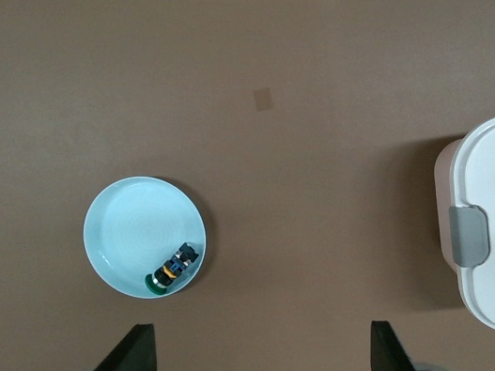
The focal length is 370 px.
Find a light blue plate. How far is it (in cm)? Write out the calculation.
Location: (140, 219)
Edge pixels: (84, 237), (205, 237)
Span in the image = 205 - 84 = 121 px
True span ≈ 18.7 cm
Distance = focal length · true span / span in the image = 370 · 18.7 / 121 = 57.2 cm
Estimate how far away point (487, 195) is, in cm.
37.2
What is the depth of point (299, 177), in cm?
53.5
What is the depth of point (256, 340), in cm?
56.8
